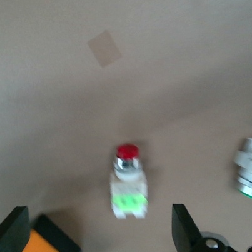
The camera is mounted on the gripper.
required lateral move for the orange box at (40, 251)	left
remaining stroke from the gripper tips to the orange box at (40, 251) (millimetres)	83
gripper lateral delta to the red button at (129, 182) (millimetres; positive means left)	-23
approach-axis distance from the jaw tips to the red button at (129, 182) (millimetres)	89
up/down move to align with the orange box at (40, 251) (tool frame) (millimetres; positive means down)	86
